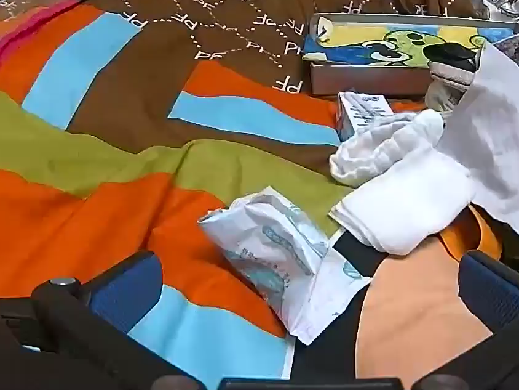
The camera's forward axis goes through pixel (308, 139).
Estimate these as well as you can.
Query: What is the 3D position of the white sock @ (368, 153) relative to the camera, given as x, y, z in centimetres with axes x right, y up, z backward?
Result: 4.1, -0.6, -33.3
